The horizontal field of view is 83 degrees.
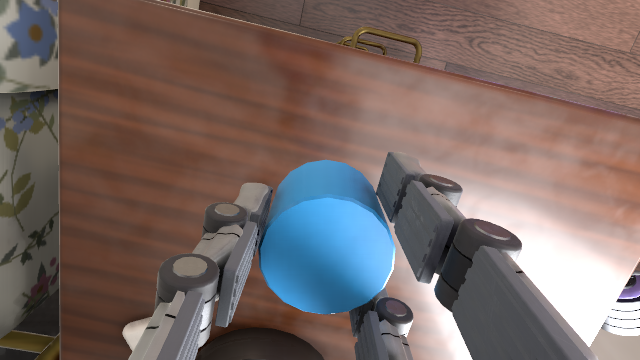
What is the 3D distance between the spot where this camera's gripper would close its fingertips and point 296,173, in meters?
0.031

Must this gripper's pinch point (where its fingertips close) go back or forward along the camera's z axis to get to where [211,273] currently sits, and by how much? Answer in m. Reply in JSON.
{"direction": "back", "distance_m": 0.053}

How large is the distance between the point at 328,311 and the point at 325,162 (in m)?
0.062

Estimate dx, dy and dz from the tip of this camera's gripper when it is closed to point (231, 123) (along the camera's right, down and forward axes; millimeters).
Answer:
(-61, -63, 108)

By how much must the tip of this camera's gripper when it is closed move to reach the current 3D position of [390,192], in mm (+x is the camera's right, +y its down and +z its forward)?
(28, -19, -7)

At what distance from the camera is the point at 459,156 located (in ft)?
0.861

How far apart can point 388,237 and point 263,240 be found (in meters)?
0.045

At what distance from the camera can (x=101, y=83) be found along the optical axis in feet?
0.798

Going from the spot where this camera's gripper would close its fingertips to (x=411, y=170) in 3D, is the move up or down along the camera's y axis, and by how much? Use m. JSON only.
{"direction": "up", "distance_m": 0.027}

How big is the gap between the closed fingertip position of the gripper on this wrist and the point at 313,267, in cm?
1.4

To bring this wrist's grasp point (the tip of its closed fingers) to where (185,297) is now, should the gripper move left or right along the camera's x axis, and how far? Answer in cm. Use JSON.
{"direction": "left", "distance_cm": 3.0}

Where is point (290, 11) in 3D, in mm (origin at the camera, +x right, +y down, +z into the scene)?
(-72, -413, 885)

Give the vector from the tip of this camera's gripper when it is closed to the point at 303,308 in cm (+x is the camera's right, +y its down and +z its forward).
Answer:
(-0.5, 2.6, -0.5)

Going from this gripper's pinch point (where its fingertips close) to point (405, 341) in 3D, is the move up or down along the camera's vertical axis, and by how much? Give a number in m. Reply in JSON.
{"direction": "down", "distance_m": 0.036}

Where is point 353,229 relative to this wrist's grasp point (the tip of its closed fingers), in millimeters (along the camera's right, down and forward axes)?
(13, -6, -17)

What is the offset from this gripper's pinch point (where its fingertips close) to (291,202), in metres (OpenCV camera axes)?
(-0.009, -0.016, -0.018)

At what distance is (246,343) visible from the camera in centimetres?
29.6

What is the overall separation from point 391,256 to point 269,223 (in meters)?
0.046

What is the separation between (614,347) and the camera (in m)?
0.935

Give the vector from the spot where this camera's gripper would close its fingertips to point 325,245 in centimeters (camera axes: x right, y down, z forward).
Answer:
(0.3, 0.0, -1.4)
